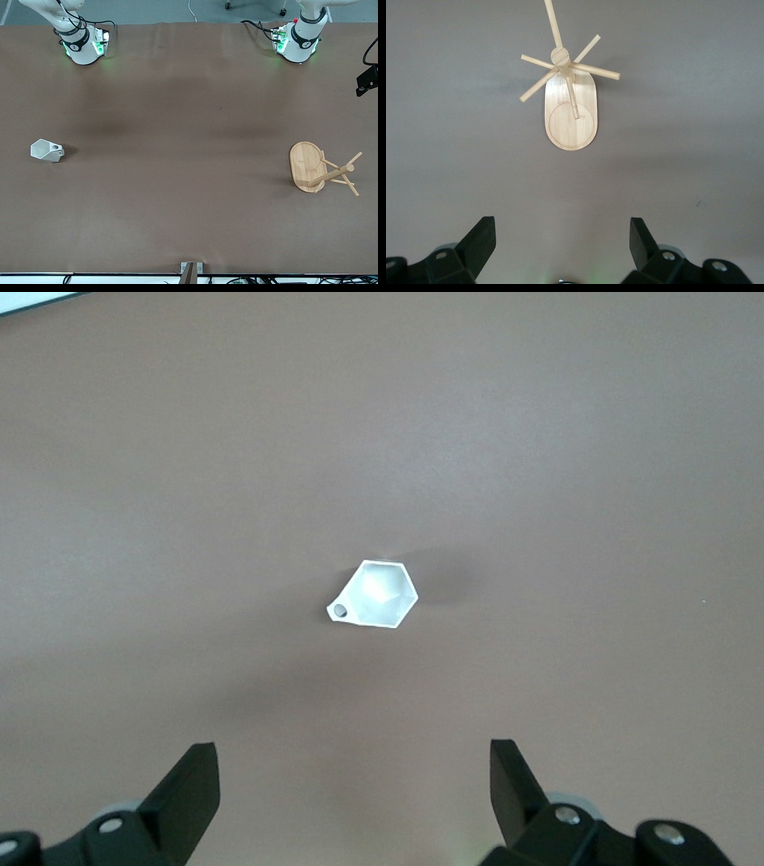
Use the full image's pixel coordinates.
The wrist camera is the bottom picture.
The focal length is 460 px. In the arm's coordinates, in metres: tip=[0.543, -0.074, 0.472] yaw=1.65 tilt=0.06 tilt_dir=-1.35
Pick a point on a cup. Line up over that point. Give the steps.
Cup: pixel (379, 595)
Where the gripper would land: (393, 584)
Offset right in the picture ≈ -0.017 m
Offset up in the picture ≈ -0.017 m
Picture right, in the arm's axes = (cos(yaw), sin(yaw)) = (cos(1.65), sin(1.65)) = (-0.079, 0.997)
Picture up, in the arm's axes = (-sin(yaw), cos(yaw)) = (-0.997, -0.079)
Move = offset right × picture right + offset up × picture up = -0.017 × (-0.079, 0.997) + (-0.017) × (-0.997, -0.079) = (0.018, -0.016) m
New position = tip + move = (0.543, -0.074) + (0.018, -0.016) = (0.561, -0.090) m
Length of the move = √(0.018² + (-0.016)²) = 0.024 m
Lined up before the move (within 0.02 m)? 0.024 ≥ 0.02, so no
